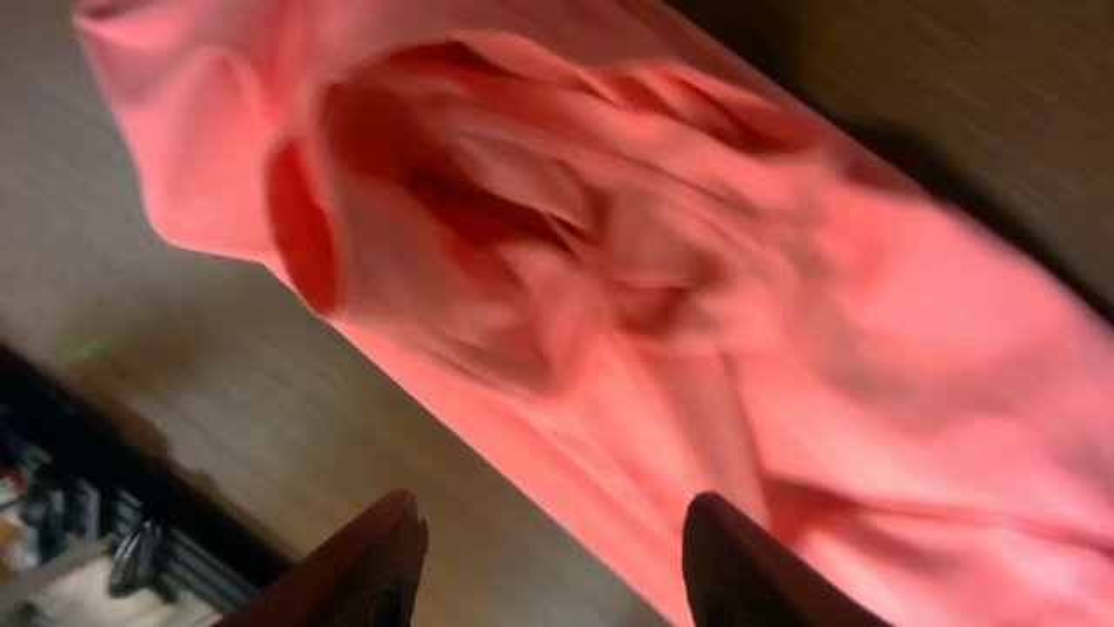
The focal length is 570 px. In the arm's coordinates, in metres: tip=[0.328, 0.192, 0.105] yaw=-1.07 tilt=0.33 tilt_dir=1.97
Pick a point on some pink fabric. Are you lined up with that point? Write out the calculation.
Pink fabric: pixel (679, 303)
Spot straight below the gripper: (651, 312)
Error right in the picture ≈ 0.009 m
Error up in the picture ≈ 0.003 m
Picture right, in the arm's axes = (cos(yaw), sin(yaw)) = (cos(-1.07), sin(-1.07)) = (0.480, -0.877)
Picture up, in the arm's axes = (-sin(yaw), cos(yaw)) = (0.877, 0.480)
Move = error right × picture right + error up × picture up = 0.009 × (0.480, -0.877) + 0.003 × (0.877, 0.480) = (0.007, -0.006) m
Target = tip + move = (0.328, 0.192) + (0.007, -0.006) = (0.335, 0.186) m
Length of the move = √(0.007² + (-0.006)²) = 0.009 m
Lined up (within 0.02 m)? 0.009 < 0.02, so yes
